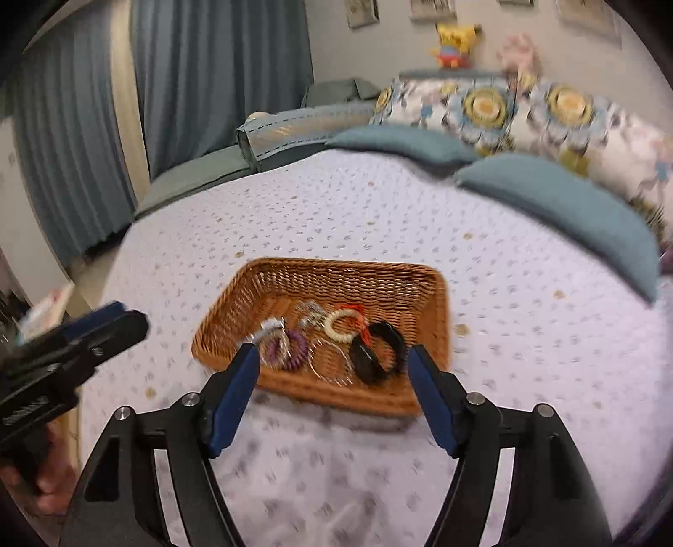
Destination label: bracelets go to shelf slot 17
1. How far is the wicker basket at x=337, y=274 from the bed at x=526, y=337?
11.3 inches
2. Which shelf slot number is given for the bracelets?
Slot 17
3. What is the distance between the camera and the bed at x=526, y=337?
11.1 inches
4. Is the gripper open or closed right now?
It is open.
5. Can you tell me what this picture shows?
A gripper is held over a bed where a brown wicker basket holds several bracelets or hair ties, with pillows and curtains behind.
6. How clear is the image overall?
It is somewhat soft and blurry, especially toward the edges.
